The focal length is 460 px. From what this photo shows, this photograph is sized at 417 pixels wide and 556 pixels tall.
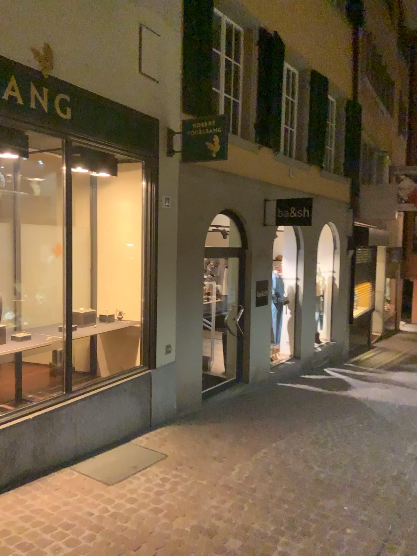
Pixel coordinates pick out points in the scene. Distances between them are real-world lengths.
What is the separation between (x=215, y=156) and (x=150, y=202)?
2.79 ft

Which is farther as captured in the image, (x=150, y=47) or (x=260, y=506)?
(x=150, y=47)

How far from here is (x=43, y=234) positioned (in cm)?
461

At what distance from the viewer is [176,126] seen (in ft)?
16.4

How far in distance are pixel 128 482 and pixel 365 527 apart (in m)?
1.79

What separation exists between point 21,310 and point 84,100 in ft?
6.70

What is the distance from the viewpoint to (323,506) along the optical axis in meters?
3.50

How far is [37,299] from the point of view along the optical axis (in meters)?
4.56

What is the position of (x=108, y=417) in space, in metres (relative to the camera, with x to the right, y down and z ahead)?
(-0.96, 1.41, 4.48)

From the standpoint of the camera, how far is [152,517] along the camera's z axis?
3164mm

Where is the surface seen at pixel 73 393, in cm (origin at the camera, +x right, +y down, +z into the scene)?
(-120, 109, 414)

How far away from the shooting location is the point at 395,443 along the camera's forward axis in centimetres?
496

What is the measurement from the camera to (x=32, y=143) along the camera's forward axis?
3.74 meters

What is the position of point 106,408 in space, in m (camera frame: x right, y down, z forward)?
(-0.98, 1.32, 4.46)

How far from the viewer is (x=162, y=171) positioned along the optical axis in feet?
16.3

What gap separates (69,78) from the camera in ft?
12.5

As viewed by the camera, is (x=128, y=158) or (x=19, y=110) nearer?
(x=19, y=110)

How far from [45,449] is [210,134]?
3.36 m

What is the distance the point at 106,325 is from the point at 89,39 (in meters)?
2.67

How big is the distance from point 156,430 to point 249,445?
103 cm
